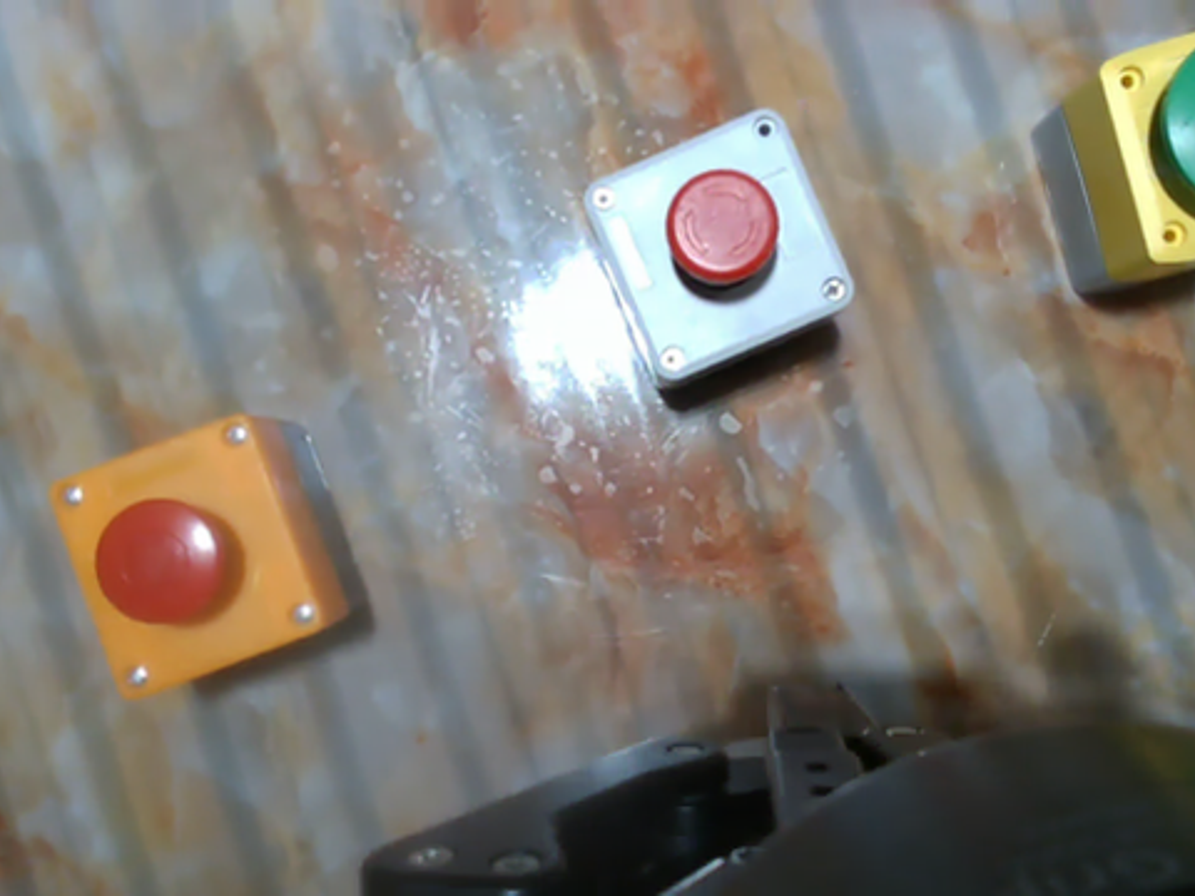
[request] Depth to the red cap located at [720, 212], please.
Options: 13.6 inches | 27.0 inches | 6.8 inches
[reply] 13.6 inches
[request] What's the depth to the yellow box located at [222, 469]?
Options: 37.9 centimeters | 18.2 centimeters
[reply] 37.9 centimeters
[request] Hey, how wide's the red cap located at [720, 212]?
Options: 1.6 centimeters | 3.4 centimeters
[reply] 3.4 centimeters
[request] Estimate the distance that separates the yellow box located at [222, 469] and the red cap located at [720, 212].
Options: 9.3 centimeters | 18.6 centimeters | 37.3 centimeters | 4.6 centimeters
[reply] 18.6 centimeters
